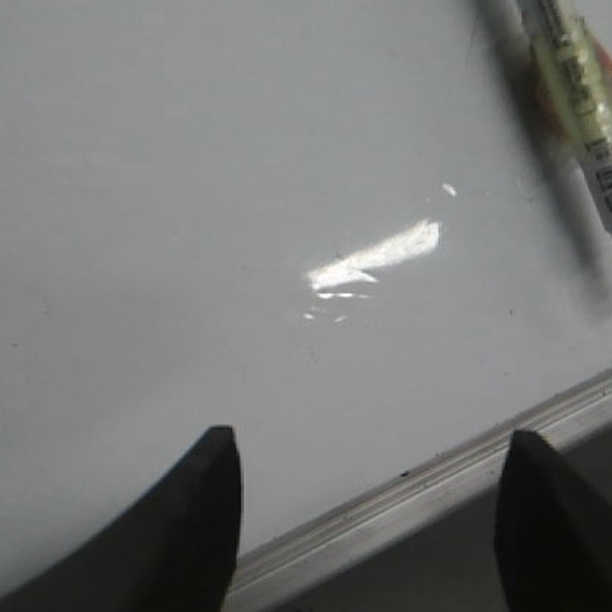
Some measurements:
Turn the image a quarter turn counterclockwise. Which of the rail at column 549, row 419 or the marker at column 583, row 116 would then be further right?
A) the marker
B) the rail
B)
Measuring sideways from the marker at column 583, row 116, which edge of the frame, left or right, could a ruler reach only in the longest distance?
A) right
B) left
B)
